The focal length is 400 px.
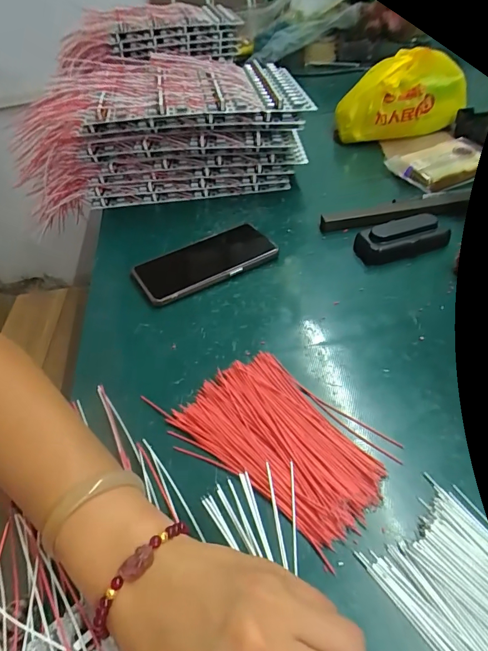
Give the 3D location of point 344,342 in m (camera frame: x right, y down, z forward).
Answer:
(0.097, 0.016, 0.384)

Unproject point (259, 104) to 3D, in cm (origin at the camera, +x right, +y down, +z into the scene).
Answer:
(1.9, -28.2, 51.1)

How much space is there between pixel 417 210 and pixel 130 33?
2.350 ft

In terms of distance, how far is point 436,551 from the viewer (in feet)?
0.80

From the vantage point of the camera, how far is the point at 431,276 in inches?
17.26

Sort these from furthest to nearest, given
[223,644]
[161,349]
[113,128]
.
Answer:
[113,128], [161,349], [223,644]

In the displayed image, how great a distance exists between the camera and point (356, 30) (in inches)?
33.81

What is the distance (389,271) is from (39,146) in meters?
0.51

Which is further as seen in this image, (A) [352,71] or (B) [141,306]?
(A) [352,71]

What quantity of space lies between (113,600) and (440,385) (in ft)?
0.94

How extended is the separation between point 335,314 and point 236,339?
10.6 cm

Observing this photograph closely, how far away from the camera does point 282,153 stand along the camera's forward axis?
0.55 meters

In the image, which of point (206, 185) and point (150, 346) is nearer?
point (150, 346)

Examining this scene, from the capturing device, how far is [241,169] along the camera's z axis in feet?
1.85

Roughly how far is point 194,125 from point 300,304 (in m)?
0.28

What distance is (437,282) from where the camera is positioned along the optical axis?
0.43 meters

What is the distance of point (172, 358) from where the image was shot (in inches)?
14.81

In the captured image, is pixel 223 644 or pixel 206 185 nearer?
pixel 223 644

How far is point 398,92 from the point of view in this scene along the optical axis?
0.61 metres

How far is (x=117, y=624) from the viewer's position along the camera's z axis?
189 millimetres

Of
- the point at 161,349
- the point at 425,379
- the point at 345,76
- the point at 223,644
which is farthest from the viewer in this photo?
the point at 345,76

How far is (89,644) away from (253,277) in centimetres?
34.8

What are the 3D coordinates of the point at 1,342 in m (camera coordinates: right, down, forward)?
(-0.180, 0.013, 0.296)
